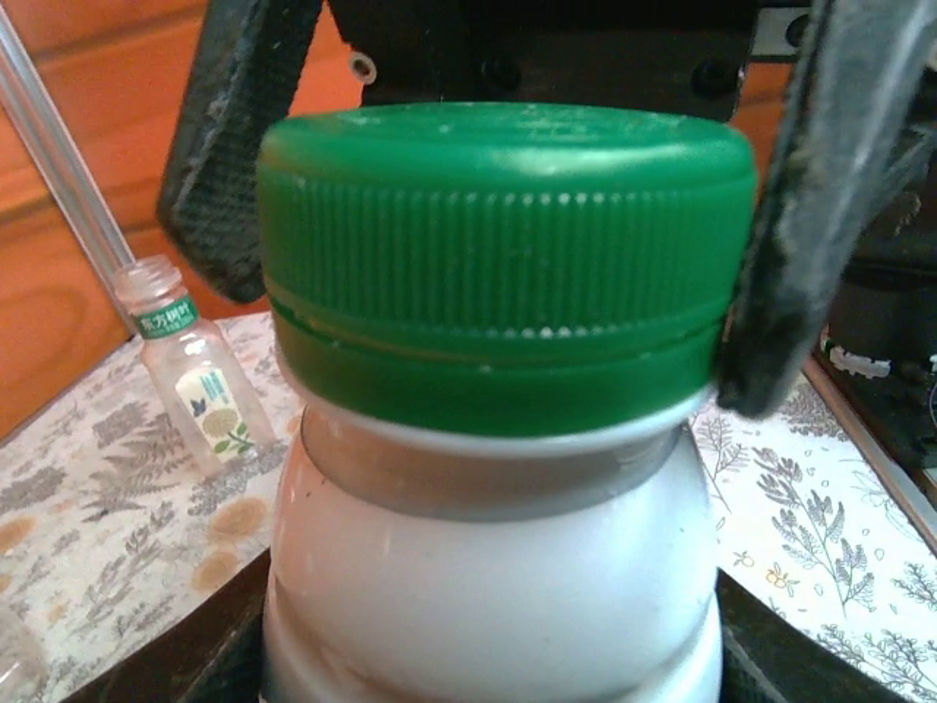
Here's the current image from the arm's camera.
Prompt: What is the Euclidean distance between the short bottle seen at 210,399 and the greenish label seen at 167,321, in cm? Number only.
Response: 6.0

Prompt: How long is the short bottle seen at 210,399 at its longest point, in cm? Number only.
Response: 15.8

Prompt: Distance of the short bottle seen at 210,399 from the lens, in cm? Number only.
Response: 39.9

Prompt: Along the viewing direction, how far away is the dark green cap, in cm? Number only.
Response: 4.1

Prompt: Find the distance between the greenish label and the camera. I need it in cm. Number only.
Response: 37.8

